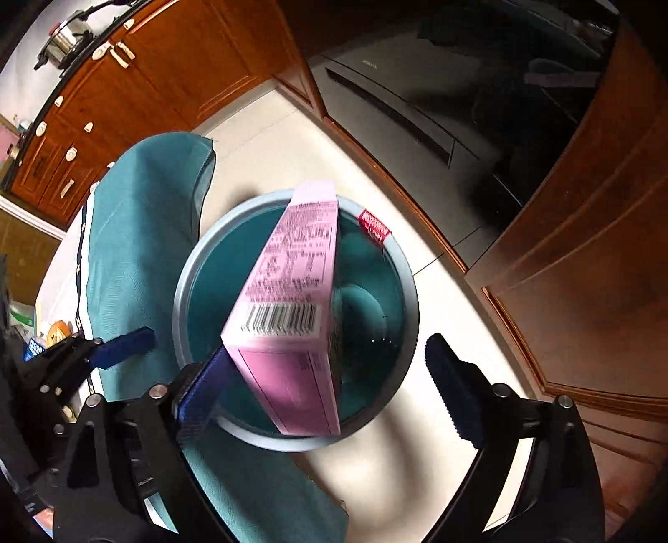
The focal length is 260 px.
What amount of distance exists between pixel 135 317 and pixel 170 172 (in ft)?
0.910

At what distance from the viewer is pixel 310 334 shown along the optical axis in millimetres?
98

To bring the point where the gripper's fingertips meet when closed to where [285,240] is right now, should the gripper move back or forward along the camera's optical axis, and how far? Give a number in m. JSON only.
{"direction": "forward", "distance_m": 0.031}

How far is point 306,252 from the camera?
14.7cm

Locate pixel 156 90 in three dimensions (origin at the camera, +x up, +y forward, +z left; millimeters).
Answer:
(708, 654, 690)

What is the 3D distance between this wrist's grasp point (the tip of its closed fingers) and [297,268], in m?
0.042

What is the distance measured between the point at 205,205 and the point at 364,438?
91.0 cm

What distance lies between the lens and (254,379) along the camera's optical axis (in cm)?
10.9

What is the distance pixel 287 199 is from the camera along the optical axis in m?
0.235

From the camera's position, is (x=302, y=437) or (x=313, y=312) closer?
(x=313, y=312)

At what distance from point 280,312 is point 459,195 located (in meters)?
0.349

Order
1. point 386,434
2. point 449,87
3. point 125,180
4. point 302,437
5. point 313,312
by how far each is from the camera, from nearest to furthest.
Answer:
point 313,312 < point 302,437 < point 449,87 < point 125,180 < point 386,434

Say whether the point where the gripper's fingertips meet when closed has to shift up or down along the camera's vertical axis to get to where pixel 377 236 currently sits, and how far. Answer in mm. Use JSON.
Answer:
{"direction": "up", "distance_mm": 63}

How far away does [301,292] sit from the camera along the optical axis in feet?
0.391

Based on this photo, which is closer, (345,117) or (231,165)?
(345,117)

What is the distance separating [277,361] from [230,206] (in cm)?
82.7

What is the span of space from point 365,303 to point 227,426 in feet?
0.608

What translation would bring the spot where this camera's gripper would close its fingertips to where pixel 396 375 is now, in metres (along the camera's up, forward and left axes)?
(-0.040, 0.040, -0.047)

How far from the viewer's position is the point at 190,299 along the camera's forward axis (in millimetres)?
241

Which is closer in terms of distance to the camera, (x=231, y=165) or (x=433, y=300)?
(x=433, y=300)

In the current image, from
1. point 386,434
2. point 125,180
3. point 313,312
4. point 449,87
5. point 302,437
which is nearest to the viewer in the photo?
point 313,312

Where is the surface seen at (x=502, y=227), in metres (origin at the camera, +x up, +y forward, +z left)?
(0.057, 0.285, -0.230)

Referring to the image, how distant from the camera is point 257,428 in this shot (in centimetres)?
18.4

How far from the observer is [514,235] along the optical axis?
260mm

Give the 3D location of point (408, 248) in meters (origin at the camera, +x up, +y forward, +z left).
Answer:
(0.053, 0.630, -0.198)

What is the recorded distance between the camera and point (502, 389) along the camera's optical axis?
6.7 cm

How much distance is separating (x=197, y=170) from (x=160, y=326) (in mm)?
342
